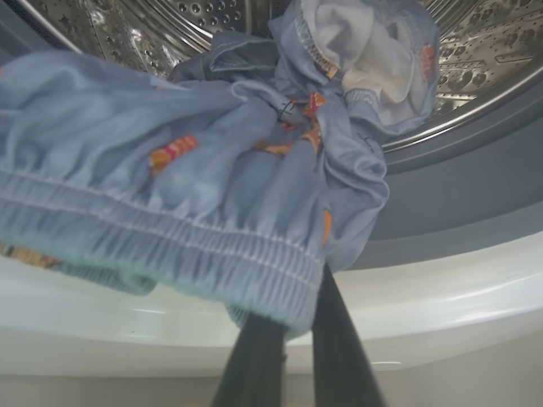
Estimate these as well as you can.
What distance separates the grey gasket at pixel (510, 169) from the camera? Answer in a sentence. From where the picture was taken, the grey gasket at pixel (510, 169) is about 5 inches away.
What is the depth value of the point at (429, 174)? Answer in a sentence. The camera's distance to the point at (429, 174) comes out to 6 inches.
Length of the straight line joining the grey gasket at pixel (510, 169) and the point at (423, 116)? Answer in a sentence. The grey gasket at pixel (510, 169) and the point at (423, 116) sit about 2 inches from each other.
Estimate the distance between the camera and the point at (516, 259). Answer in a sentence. Seen from the camera, the point at (516, 259) lies at a depth of 6 inches.
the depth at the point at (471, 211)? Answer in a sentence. The distance between the lens and the point at (471, 211) is 5 inches.
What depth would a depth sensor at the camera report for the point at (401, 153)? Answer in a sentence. Along the camera's viewing axis, the point at (401, 153) is 6 inches out.
